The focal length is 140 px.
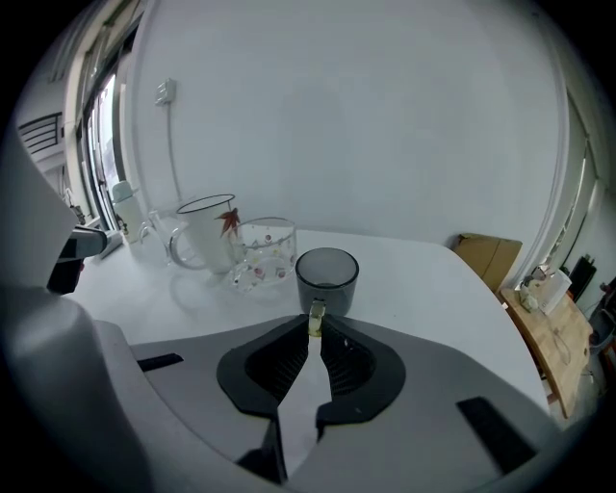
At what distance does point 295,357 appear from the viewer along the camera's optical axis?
81 mm

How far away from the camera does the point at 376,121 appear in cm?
28.3

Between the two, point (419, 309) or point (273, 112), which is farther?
point (273, 112)

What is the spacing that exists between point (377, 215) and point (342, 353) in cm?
40.7

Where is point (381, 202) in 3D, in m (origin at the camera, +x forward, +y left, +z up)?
(0.388, -0.199, 0.122)

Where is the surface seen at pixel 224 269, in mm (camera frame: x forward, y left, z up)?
(176, 118, -33)

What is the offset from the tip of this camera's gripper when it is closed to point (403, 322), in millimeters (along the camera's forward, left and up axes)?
(17, -99, -25)

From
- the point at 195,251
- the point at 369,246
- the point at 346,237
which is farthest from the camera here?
the point at 346,237

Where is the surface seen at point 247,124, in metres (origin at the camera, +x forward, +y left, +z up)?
(0.315, 0.181, 0.335)

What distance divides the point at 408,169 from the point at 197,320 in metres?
0.53

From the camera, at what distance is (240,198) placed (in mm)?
431

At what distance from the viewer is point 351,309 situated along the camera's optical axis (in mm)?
142

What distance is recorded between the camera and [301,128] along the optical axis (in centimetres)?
31.4

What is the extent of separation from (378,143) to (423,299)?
37.0cm

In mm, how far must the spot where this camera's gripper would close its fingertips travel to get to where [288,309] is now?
46

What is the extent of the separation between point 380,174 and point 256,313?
417 millimetres

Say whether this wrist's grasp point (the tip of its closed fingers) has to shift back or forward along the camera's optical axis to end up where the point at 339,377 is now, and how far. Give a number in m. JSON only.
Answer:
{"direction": "back", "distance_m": 0.031}

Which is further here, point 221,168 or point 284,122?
point 221,168

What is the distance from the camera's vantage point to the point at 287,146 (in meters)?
0.34

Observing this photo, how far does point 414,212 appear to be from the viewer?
0.39 meters

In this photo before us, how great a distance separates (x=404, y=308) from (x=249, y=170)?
477 millimetres

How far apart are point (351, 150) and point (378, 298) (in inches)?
13.93

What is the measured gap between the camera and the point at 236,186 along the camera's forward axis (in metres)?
0.41

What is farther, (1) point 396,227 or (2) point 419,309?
(1) point 396,227

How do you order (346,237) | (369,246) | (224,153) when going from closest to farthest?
(369,246) → (346,237) → (224,153)

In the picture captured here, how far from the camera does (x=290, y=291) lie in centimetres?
16.4

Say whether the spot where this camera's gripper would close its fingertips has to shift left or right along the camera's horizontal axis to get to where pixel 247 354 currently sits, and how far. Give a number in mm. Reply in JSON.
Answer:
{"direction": "left", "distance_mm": 23}
